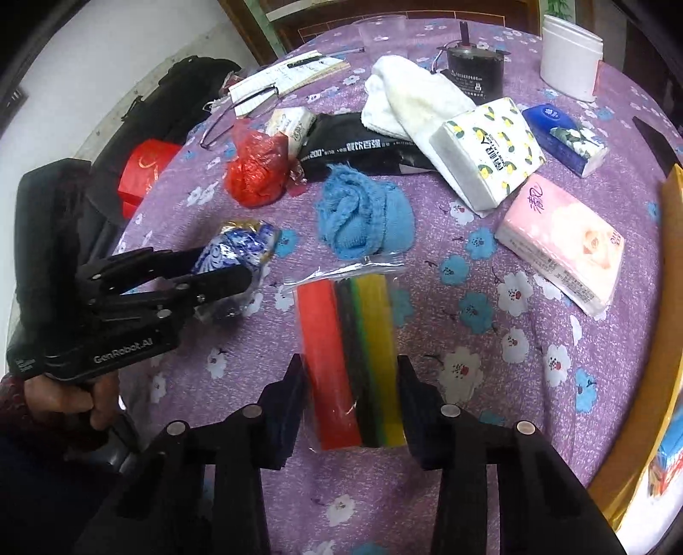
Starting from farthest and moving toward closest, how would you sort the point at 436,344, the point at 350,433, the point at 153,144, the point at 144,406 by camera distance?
the point at 153,144 > the point at 144,406 > the point at 436,344 > the point at 350,433

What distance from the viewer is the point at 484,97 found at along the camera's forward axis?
17.5cm

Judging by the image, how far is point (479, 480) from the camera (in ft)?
0.154

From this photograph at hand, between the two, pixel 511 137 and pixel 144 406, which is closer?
pixel 511 137

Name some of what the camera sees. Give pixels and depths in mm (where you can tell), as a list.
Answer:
- blue towel (363, 218): 130 mm
- red plastic bag (256, 171): 172 mm
- white jar (572, 56)
- black pouch (363, 150): 159 mm
- black box (474, 73)
- white towel (410, 103): 123 mm

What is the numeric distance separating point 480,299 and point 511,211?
0.169 feet

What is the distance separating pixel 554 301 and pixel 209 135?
1.519 ft

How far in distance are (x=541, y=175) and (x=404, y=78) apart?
12.1 cm

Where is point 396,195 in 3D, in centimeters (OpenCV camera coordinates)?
(2.8, -5.7, 14.2)

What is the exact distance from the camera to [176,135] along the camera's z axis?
0.816 meters

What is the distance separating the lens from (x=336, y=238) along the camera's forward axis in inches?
5.43

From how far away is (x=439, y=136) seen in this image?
0.120 metres

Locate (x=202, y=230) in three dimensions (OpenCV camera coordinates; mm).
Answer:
(-142, -62, 223)

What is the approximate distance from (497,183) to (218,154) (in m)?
0.322

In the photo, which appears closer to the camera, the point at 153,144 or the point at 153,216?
the point at 153,216

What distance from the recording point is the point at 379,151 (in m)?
0.157

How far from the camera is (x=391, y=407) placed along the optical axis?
0.104m

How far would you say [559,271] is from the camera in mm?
104
